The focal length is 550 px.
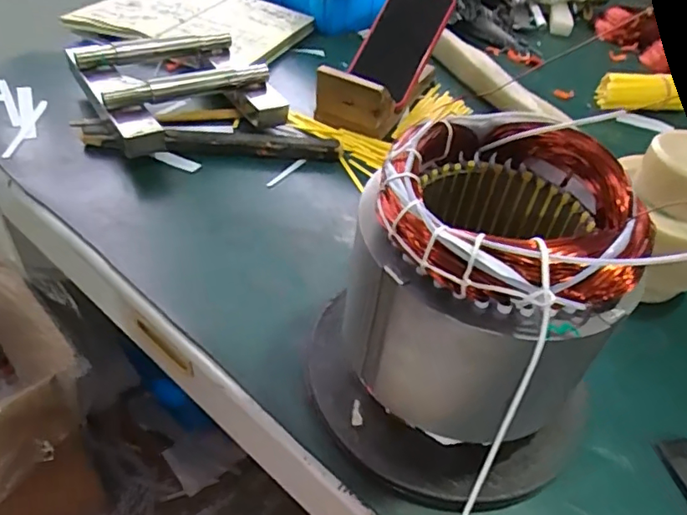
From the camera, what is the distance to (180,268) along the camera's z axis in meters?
0.463

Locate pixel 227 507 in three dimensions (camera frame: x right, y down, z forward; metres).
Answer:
(-0.210, 0.454, 1.005)

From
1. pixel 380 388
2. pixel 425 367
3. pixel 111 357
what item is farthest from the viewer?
pixel 111 357

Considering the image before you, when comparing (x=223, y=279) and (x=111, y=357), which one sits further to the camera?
(x=111, y=357)

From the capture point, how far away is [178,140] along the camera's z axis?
56.1cm

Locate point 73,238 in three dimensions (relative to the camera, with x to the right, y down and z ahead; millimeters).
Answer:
(-234, -16, 480)

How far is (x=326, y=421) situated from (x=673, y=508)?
0.222 meters

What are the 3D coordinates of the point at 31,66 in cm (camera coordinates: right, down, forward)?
(-37.9, -23.2, 67.2)

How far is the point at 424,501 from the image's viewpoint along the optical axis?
1.094 ft

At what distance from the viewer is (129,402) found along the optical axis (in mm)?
1161

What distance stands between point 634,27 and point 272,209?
0.745 m

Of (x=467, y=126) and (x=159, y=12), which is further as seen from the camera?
(x=159, y=12)

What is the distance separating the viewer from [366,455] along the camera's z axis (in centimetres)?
34.6

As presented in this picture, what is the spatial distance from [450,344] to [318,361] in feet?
0.472

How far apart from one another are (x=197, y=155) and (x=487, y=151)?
0.326 metres

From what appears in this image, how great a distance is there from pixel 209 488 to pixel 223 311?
0.713 meters

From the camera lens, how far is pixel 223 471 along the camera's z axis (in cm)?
103.4

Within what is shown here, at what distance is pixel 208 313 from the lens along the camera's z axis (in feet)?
1.424

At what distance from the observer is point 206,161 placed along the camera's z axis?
1.844 ft

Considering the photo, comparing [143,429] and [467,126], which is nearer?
[467,126]

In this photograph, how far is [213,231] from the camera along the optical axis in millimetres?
491

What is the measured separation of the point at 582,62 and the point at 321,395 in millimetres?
703

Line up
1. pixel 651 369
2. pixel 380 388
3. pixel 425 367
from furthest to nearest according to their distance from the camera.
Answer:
1. pixel 651 369
2. pixel 380 388
3. pixel 425 367
